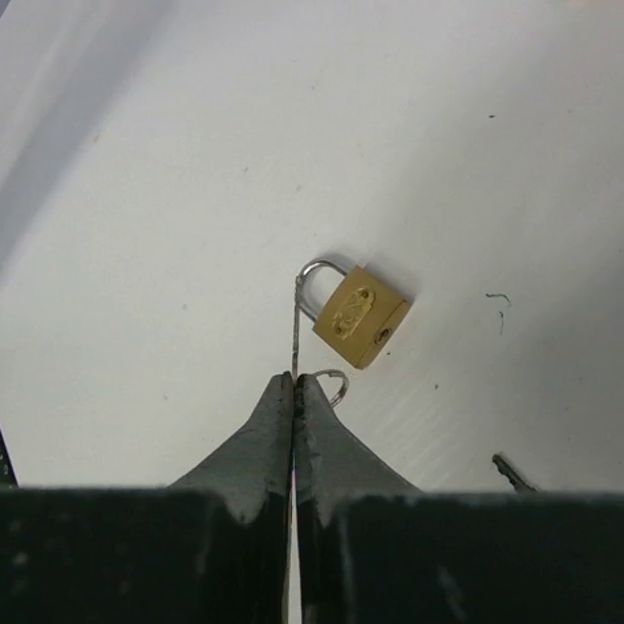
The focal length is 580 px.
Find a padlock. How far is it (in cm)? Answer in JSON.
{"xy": [359, 317], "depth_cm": 25.2}
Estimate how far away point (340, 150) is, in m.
0.294
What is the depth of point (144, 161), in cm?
39.0
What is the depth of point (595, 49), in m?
0.230
